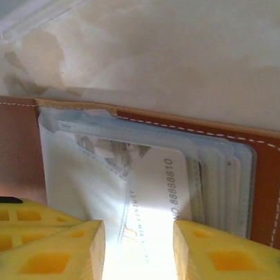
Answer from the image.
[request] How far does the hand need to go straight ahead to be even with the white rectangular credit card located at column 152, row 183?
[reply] About 5mm, forward only.
